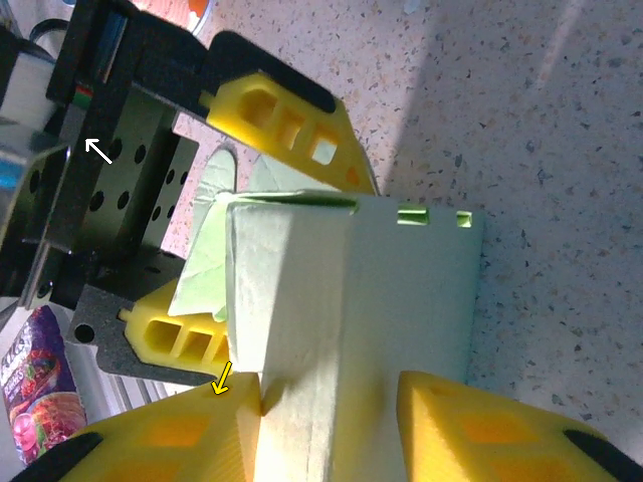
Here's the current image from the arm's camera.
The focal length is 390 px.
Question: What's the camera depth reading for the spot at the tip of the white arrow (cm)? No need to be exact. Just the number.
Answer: 11

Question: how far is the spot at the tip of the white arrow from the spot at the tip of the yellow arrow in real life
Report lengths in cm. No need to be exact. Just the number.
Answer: 8

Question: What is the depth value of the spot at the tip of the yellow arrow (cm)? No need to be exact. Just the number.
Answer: 8

